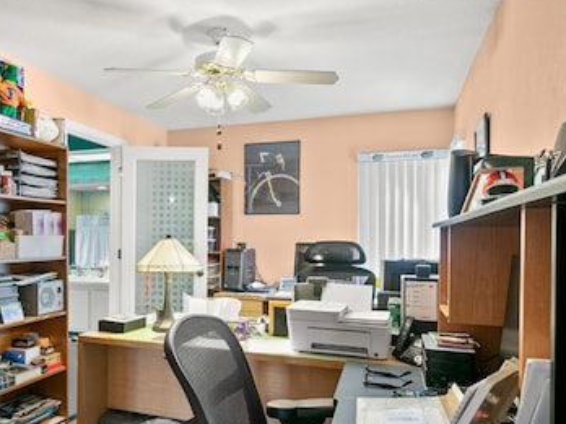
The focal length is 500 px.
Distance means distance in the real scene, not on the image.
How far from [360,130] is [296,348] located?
3.06 metres

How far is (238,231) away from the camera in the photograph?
5135 mm

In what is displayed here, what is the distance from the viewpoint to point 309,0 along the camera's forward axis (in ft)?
8.46

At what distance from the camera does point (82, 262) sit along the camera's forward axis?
5.76 m

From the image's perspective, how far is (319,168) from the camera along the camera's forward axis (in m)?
5.00

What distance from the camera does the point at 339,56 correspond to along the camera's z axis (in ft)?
11.1

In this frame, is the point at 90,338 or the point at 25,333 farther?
the point at 25,333

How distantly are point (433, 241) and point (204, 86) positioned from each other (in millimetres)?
2722

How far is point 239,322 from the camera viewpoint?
2650 mm

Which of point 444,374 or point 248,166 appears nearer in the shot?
point 444,374

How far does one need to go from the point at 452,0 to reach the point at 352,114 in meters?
2.26

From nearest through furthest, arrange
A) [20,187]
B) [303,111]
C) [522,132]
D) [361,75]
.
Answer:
[522,132] → [20,187] → [361,75] → [303,111]

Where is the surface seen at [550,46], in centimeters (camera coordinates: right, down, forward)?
(89, -56, 187)

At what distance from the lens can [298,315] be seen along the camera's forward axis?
7.31 feet

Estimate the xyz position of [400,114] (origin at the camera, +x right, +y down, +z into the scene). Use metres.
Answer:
(1.05, -0.89, 4.87)

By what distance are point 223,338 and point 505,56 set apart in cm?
194

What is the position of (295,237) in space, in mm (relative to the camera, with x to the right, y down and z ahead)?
(97, 262, 5010)

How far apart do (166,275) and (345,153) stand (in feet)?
9.08

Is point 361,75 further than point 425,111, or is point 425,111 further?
point 425,111

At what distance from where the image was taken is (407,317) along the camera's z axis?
7.62 ft

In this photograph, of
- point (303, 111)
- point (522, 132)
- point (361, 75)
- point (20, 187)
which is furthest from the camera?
point (303, 111)

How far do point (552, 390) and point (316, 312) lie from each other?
153 cm

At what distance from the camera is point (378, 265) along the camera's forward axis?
4.82 metres
